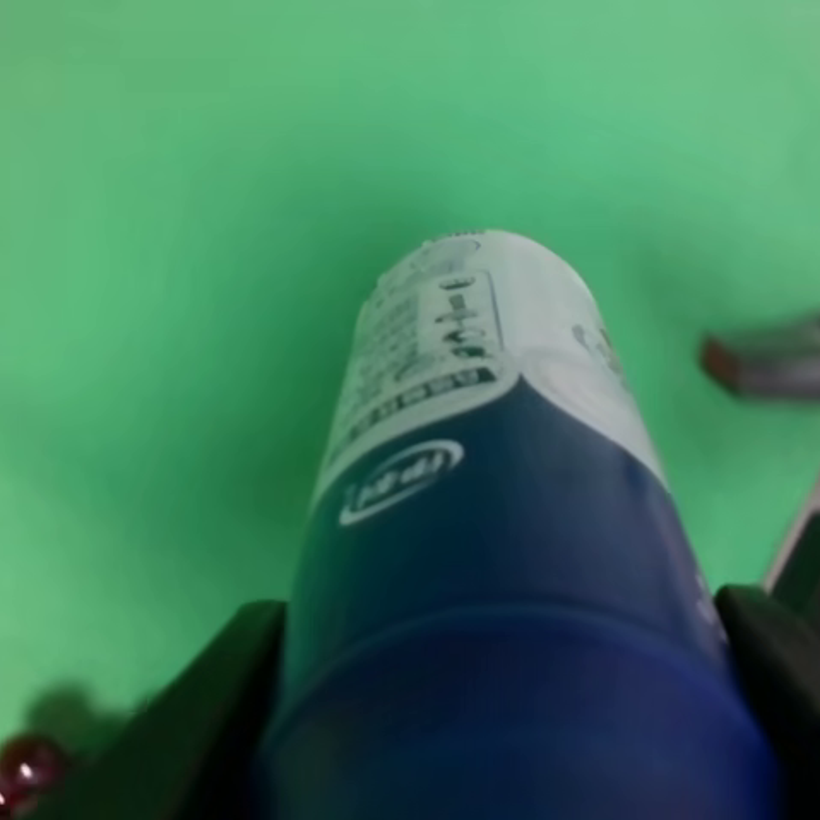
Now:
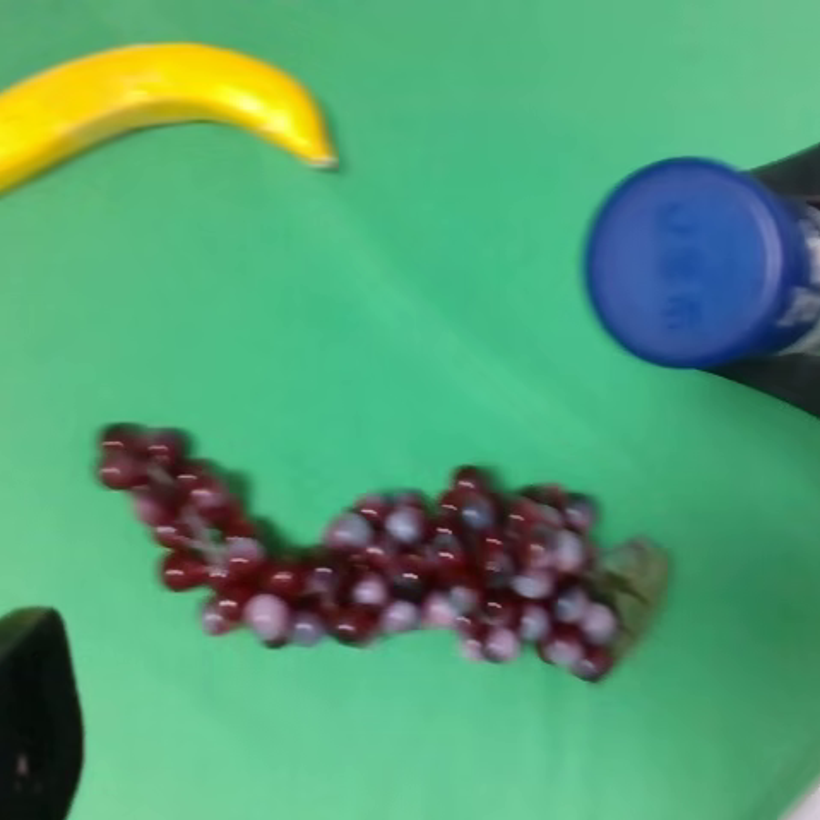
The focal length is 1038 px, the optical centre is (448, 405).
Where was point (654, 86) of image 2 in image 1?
[284, 39]
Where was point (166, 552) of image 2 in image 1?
out of view
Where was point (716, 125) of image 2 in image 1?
[376, 101]
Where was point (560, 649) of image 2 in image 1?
out of view
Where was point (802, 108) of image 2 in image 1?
[483, 71]
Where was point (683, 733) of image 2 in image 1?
out of view
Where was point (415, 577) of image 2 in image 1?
out of view
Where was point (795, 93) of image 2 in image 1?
[473, 48]
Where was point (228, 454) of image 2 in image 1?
out of view
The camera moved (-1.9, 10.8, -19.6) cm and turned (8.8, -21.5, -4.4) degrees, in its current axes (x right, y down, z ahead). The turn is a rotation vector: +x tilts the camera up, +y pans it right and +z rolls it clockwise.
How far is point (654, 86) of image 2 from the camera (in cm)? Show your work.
In image 1: (284, 39)
Lens distortion: small
Corrected for the turn = (284, 39) rotated by (-8.8, 21.5, 4.4) degrees = (700, 211)
Disparity in y = 211 − 86 = 125 px
Pixels from centre = 211 − 405 = -194 px
Depth = (focal length × move down − pixels from centre × move ahead) ÷ disparity = (1038 × 10.8 − (-194) × (-19.6)) ÷ 125 = (11210.4 − 3802.4) ÷ 125 = 7408 ÷ 125 = 59.3 cm
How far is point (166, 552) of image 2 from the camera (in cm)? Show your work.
In image 1: out of view, so can't triangulate
Depth by eye ≈ 47.3 cm
